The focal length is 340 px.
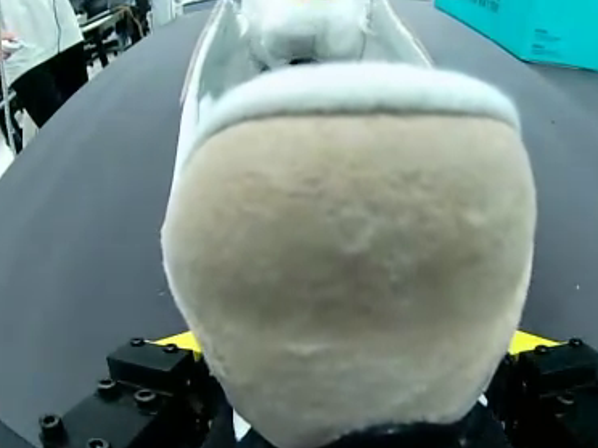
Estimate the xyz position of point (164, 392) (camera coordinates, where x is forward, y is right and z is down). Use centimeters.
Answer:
(6.8, -3.3, 3.9)

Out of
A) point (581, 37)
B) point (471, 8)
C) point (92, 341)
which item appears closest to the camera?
point (92, 341)

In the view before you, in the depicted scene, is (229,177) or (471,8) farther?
(471,8)

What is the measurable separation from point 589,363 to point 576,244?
0.412ft

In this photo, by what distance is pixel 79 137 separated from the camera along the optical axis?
0.997 feet

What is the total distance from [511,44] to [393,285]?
1.558 ft

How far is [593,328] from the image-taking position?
0.11 metres

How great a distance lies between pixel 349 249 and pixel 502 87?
1.088ft

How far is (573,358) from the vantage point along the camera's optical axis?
5.6cm

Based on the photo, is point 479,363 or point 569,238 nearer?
point 479,363

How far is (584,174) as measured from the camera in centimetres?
17.7

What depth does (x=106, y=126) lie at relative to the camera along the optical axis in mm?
307

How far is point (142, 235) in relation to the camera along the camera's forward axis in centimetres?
18.8

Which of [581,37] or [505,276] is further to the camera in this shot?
[581,37]

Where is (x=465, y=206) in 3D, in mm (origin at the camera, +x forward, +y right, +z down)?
(46, 25, -2)

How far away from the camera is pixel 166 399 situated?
6.6 cm

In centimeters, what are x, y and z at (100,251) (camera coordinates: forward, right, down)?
(18.3, -12.4, 1.8)

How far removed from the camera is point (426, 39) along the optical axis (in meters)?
0.40

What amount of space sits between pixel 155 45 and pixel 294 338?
2.174 ft

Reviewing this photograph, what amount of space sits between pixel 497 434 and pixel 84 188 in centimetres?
30.3

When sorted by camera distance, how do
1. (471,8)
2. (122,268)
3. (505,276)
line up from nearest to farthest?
(505,276) < (122,268) < (471,8)

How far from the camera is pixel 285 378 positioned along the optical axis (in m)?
0.06
